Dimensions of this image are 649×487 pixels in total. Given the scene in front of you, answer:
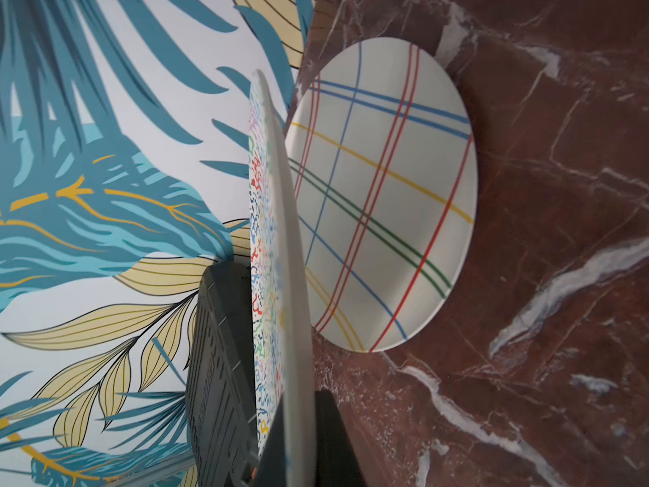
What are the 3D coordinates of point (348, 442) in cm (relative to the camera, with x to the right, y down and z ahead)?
(0.6, 4.6, 7.2)

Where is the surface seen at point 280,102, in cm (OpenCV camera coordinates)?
(-6.3, -18.3, 39.2)

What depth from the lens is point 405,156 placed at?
0.219 m

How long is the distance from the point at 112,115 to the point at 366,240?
1.035 feet

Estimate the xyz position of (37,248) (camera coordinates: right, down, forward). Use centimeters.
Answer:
(-37.3, 0.6, 34.5)

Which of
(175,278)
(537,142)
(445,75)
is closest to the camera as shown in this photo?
(537,142)

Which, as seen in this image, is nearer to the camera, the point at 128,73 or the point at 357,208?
the point at 357,208

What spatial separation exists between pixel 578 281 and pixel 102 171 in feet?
1.479

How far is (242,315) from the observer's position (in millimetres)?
387

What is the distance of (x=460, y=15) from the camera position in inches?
7.38

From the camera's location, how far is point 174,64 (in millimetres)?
312

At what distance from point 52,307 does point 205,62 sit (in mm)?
395

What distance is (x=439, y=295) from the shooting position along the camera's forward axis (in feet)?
0.638

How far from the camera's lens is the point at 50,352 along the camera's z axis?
43.2 centimetres

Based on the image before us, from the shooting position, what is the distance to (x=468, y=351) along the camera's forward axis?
19.1cm

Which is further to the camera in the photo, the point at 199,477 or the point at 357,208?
the point at 199,477

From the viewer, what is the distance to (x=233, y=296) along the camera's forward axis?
0.411 meters

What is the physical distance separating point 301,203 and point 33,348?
47.7 cm

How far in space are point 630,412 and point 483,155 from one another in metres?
0.132

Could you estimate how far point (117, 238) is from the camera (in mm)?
386

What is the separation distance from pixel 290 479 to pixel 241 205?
0.426 metres

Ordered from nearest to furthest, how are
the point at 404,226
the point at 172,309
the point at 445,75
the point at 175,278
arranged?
the point at 445,75 < the point at 404,226 < the point at 175,278 < the point at 172,309

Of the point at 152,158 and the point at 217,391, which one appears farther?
the point at 217,391
